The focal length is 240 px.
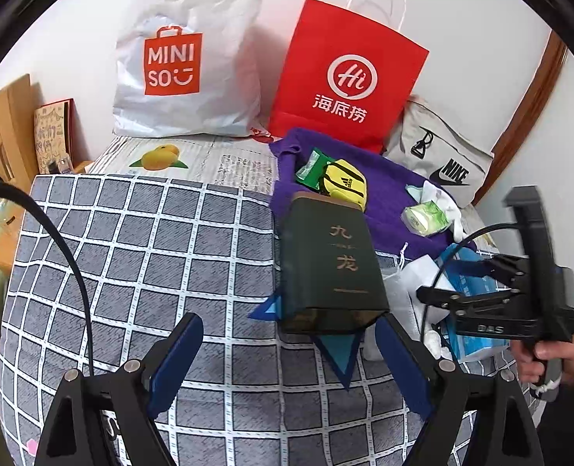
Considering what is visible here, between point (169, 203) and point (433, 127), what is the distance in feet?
1.633

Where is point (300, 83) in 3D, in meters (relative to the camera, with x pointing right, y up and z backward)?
(0.022, 0.256, -0.353)

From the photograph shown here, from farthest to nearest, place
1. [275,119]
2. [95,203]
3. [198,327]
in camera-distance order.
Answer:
[275,119]
[95,203]
[198,327]

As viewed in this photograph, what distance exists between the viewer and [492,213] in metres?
0.606

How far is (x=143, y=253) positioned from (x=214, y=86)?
23.6 cm

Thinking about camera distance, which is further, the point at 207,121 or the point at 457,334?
the point at 207,121

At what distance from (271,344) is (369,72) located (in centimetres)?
41.9

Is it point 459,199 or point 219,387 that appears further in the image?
point 459,199

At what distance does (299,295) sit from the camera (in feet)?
0.542

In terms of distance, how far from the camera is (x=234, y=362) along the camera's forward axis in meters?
0.165

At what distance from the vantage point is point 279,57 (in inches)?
13.90

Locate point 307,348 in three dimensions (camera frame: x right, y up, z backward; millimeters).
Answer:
(18, -102, -195)

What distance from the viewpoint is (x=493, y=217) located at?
0.599 m

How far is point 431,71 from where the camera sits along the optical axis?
414mm

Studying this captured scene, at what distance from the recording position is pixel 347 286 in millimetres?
174

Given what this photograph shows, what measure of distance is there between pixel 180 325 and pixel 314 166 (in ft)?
1.045

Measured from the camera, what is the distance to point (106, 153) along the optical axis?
0.943 ft

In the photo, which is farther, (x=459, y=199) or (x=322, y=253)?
(x=459, y=199)

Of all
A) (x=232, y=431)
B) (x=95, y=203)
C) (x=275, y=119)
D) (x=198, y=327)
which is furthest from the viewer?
(x=275, y=119)

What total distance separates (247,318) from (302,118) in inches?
14.00

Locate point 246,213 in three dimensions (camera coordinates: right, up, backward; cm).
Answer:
(-4.5, 2.1, -26.2)

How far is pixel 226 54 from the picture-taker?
0.241 meters

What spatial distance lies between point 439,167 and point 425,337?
0.379 m
